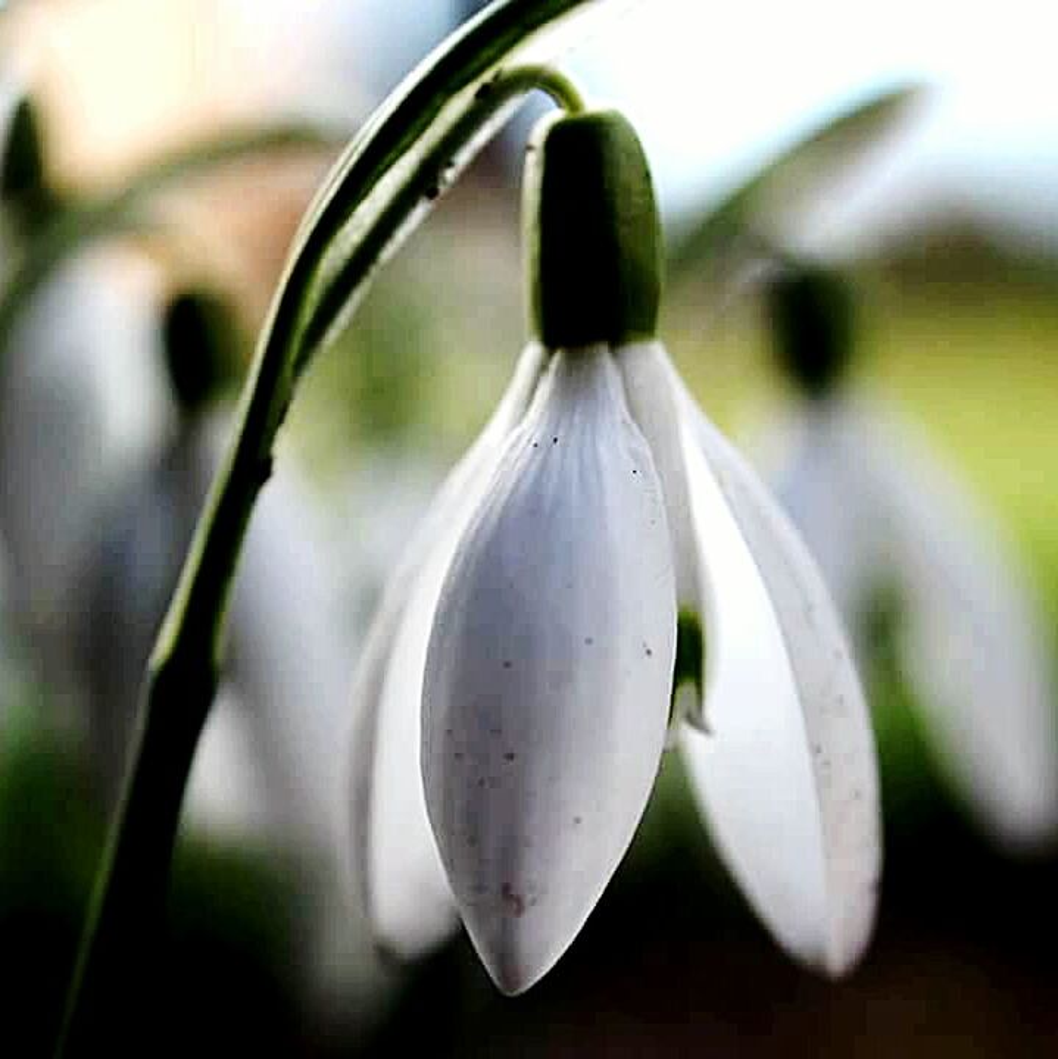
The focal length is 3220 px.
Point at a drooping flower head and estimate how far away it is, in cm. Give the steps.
Location: (601, 630)
Edge pixels: (565, 947), (589, 118)
Size in the image = sqrt((589 - 565)**2 + (947 - 118)**2) = 829 px
Real size ~ 2.9 cm
Depth = focal length * real size / size in the image = 3220 * 2.9 / 829 = 11.3 cm
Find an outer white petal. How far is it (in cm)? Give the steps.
Location: (551, 674)
Edge pixels: (511, 992), (595, 347)
Size in the image = sqrt((595 - 511)**2 + (992 - 347)**2) = 650 px
Real size ~ 2.1 cm
Depth = focal length * real size / size in the image = 3220 * 2.1 / 650 = 10.4 cm
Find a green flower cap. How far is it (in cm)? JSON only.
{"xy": [592, 231], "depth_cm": 11.4}
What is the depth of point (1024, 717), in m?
0.165
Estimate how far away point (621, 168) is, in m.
0.113
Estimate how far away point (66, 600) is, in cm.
15.8
